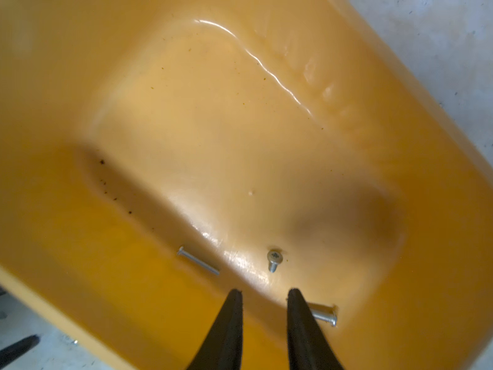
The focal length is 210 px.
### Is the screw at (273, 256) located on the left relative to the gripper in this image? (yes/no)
no

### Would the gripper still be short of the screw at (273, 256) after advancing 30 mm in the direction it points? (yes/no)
yes

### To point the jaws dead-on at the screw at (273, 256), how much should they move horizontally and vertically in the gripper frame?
right by 14 mm, then down by 25 mm

